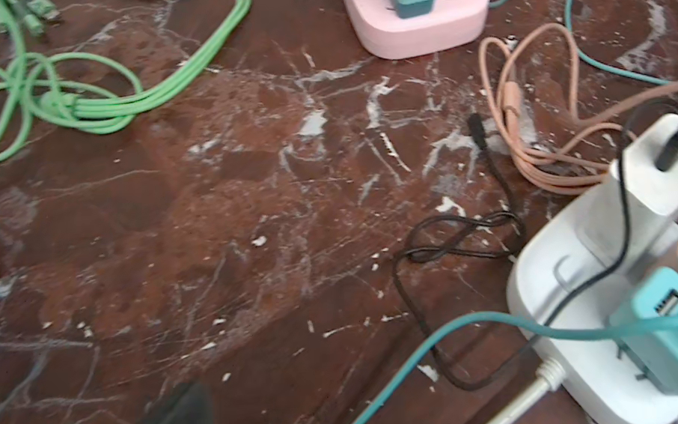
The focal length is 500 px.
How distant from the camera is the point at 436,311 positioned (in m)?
0.275

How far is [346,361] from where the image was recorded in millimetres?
271

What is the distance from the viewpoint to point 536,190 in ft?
0.979

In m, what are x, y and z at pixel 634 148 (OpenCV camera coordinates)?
(0.134, -0.025, 0.206)

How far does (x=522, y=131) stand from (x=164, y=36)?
0.258m

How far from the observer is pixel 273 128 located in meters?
0.334

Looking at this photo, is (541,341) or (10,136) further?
(10,136)

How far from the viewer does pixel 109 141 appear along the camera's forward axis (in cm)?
33.9

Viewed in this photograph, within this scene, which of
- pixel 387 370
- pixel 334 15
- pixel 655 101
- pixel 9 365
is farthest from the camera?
pixel 334 15

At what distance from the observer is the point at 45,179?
1.086 feet

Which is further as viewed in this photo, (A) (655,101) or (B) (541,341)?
(A) (655,101)

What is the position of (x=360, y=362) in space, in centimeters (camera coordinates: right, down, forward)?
(1.4, 6.8, 26.9)

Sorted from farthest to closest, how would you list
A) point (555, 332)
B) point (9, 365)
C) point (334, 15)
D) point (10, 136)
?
point (334, 15) > point (10, 136) > point (9, 365) > point (555, 332)

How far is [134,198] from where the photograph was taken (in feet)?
1.052

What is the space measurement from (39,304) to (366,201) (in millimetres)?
167

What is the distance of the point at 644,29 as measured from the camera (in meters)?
0.347

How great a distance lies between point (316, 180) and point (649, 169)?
0.187 metres

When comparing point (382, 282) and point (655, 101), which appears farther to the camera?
point (655, 101)

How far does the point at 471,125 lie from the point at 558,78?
0.082m

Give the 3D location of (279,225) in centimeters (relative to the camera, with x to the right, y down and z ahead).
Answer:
(-3.0, 0.5, 30.5)

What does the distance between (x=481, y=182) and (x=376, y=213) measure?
0.222 feet

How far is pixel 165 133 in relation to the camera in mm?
338

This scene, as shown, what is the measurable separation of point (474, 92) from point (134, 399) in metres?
0.247
